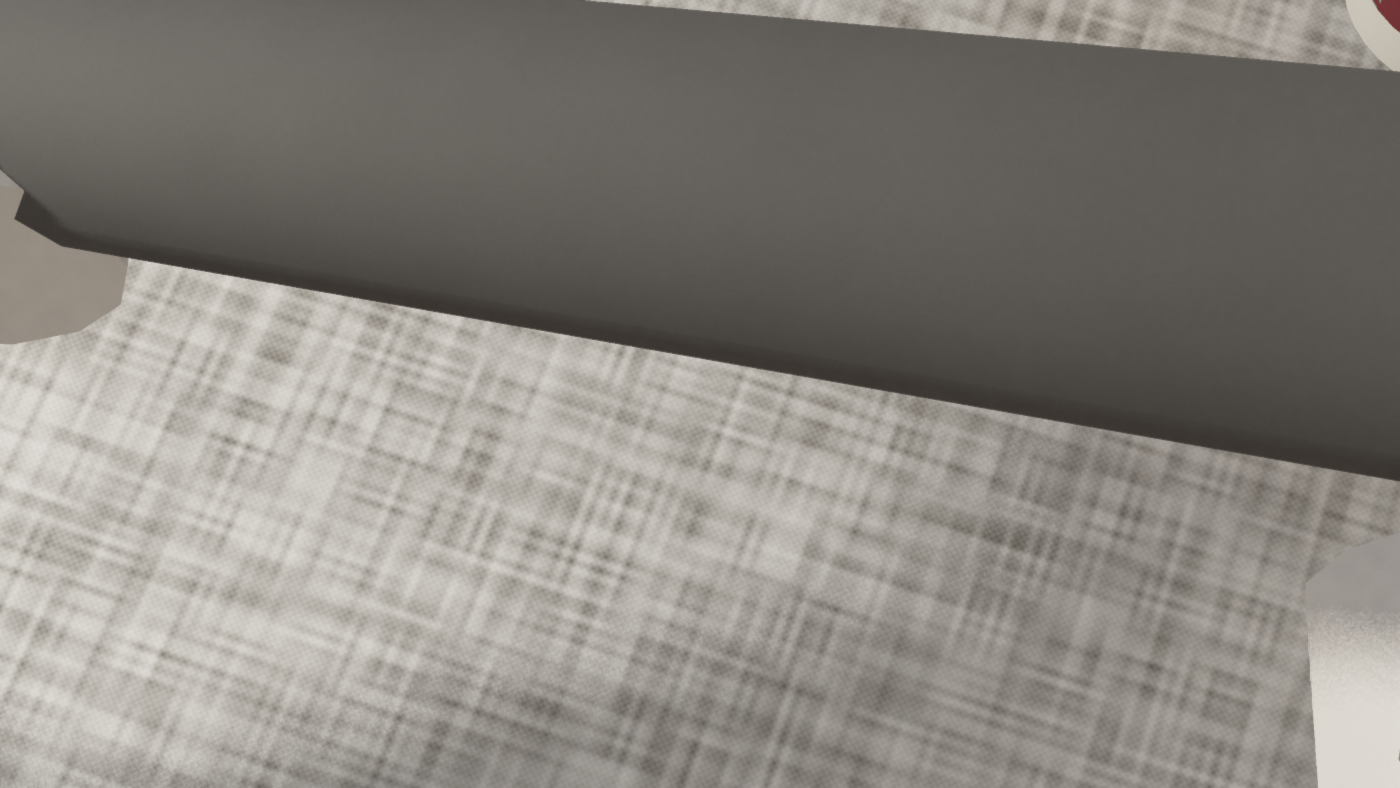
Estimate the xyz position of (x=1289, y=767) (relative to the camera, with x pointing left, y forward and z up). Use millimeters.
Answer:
(-133, 657, -84)

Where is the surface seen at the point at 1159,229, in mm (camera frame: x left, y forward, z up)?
(-56, 359, 20)

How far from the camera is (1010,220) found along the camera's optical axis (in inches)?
14.62

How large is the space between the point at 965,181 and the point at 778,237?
0.099 ft

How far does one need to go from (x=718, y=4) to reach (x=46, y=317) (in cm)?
25.5

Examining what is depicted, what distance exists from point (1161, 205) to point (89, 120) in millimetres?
194

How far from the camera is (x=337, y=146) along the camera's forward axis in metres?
0.44

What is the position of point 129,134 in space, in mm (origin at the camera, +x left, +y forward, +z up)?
(92, 469, 42)

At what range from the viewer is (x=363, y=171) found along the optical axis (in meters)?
0.44

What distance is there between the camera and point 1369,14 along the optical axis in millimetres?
732

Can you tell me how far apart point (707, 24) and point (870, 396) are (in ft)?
0.93

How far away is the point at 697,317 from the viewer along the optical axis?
411 millimetres

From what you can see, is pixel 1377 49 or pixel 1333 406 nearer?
pixel 1333 406

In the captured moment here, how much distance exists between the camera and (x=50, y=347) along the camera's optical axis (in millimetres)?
695

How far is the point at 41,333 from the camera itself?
21.29 inches

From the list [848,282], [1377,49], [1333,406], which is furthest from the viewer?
[1377,49]

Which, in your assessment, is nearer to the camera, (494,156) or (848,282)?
(848,282)

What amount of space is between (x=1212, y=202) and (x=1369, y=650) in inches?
5.45

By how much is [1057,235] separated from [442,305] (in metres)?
0.12

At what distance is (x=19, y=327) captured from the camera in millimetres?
539

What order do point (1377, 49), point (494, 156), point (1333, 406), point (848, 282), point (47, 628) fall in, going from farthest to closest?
point (1377, 49), point (47, 628), point (494, 156), point (848, 282), point (1333, 406)

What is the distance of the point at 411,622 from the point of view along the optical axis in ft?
2.19

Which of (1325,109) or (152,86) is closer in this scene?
(1325,109)
